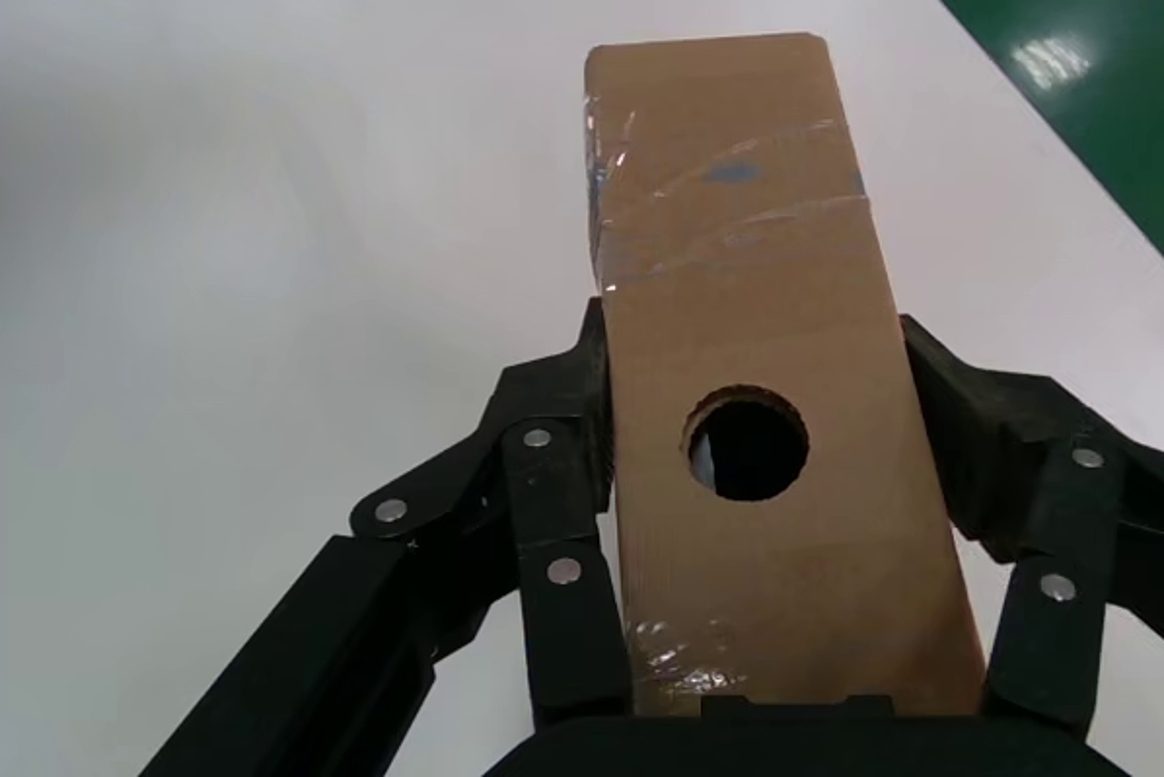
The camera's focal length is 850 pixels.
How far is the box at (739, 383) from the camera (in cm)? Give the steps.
True span ≈ 4.8 cm
Opposite edges: (614, 395), (909, 369)
Span in pixels = √((909 − 614)² + (395 − 369)²) = 296 px
Distance from the camera = focal length × true span ÷ span in pixels = 850 × 4.8 ÷ 296 = 13.8 cm
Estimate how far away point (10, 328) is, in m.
0.405
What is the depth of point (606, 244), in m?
0.150
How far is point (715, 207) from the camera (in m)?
0.154
